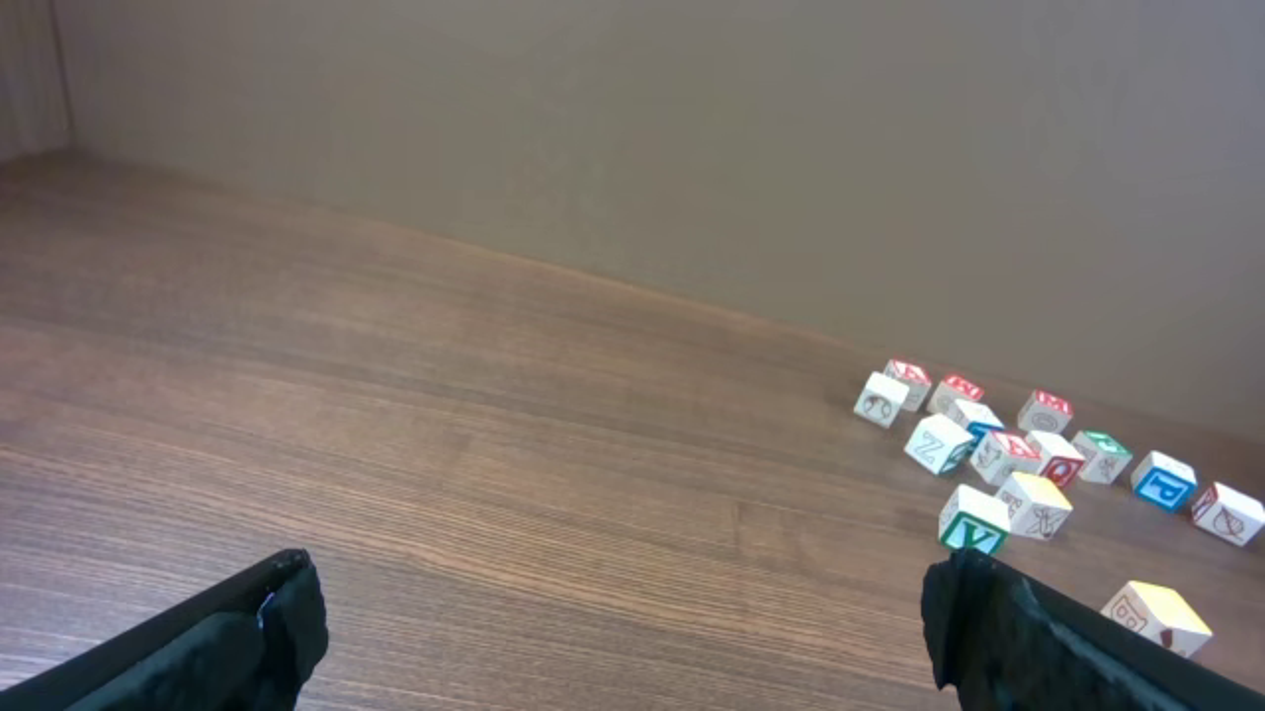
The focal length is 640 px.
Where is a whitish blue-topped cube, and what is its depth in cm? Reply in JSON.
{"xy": [1167, 482], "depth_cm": 49.4}
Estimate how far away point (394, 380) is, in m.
0.408
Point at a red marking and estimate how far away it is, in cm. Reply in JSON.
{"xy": [955, 382], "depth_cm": 53.3}
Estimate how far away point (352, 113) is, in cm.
57.5
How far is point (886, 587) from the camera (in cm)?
35.2
